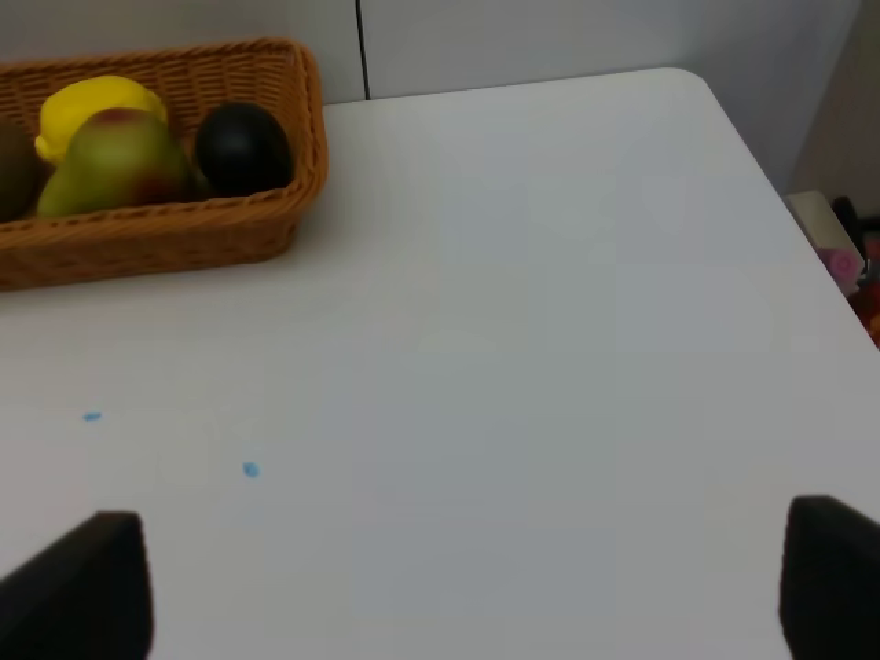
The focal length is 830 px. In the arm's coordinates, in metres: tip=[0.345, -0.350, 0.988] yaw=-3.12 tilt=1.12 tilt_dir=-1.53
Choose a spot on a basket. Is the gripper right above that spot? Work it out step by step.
Basket: at (167, 234)
Where the gripper would land: below the image
Offset right in the image ≈ -0.179 m
Offset up in the image ≈ 0.327 m
Image right, in the arm's axes = (cos(yaw), sin(yaw)) = (cos(-3.12), sin(-3.12)) = (-1.000, -0.022)
Image up, in the arm's axes = (-sin(yaw), cos(yaw)) = (0.022, -1.000)
Move = offset right × image right + offset up × image up = -0.179 × (-1.000, -0.022) + 0.327 × (0.022, -1.000) = (0.186, -0.323) m
Target = tip + move = (0.345, -0.350) + (0.186, -0.323) = (0.531, -0.673) m
Distance to move = √(0.186² + (-0.323)²) = 0.373 m
Lined up (within 0.02 m)? 0.373 ≥ 0.02, so no
